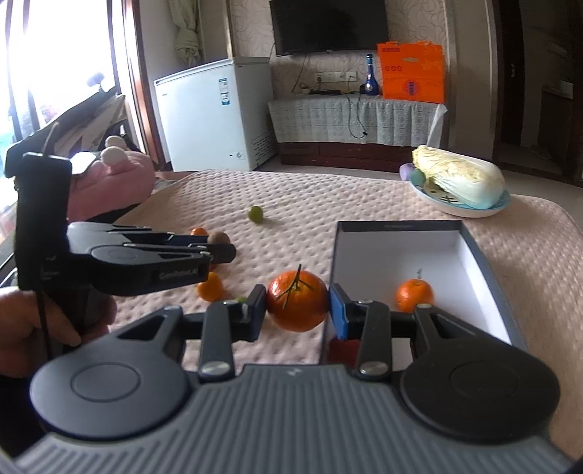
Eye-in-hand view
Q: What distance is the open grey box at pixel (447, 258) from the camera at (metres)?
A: 0.310 m
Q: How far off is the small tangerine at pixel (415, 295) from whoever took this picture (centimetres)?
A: 23.4 cm
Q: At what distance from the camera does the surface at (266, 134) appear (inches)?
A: 81.1 in
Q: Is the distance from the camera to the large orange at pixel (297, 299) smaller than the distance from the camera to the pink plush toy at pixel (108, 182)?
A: yes
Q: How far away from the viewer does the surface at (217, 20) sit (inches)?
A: 76.3 in
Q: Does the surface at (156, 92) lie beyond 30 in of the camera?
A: yes
